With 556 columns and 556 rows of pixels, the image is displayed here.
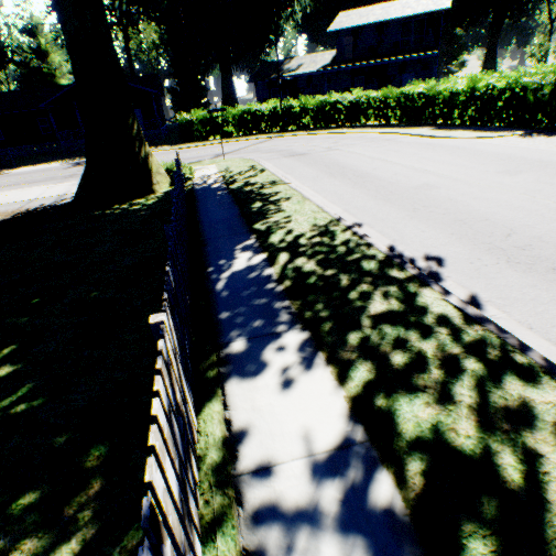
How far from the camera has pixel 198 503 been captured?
257cm

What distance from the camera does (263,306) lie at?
5.06m

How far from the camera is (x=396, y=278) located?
5460mm

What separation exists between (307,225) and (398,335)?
4.31 meters

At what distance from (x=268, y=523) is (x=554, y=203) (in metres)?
8.88

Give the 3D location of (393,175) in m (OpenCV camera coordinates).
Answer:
(3.74, -3.34, 11.89)

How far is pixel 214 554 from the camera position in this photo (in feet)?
7.52

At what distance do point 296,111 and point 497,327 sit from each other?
94.9ft

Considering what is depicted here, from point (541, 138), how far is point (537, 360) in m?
14.9

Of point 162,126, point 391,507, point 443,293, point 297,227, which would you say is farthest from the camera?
point 162,126

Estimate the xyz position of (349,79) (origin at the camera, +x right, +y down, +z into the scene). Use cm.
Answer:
(776, -2190, 4021)

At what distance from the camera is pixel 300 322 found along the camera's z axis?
15.2 ft

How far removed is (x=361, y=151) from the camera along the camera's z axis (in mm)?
16878

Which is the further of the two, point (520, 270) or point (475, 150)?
point (475, 150)

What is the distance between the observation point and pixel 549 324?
171 inches

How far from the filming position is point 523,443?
286cm

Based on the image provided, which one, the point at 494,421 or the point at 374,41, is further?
the point at 374,41

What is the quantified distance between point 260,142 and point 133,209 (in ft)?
51.3

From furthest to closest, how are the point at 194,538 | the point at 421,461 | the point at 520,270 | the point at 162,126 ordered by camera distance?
the point at 162,126 > the point at 520,270 > the point at 421,461 > the point at 194,538

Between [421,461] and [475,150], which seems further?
[475,150]

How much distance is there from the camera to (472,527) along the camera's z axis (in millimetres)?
2338

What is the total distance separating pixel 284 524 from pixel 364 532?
54cm

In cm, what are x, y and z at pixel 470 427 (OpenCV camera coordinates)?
(161, 126, 302)
